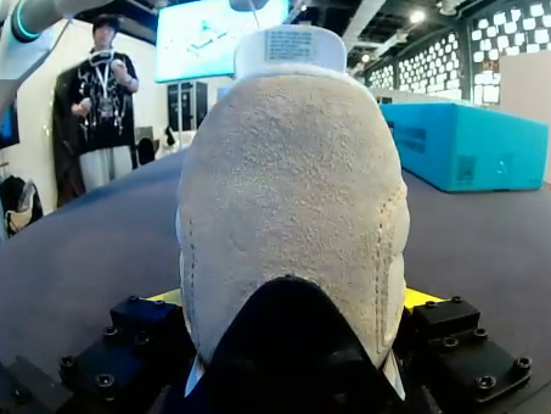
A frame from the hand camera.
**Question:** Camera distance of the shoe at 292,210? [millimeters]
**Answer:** around 66mm

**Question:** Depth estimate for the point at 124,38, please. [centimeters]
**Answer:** around 316cm

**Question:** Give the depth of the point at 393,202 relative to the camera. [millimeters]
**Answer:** around 70mm

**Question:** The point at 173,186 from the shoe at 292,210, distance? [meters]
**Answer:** around 0.40m

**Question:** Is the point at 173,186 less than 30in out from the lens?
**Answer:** yep

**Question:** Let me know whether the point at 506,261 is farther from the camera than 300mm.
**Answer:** nope

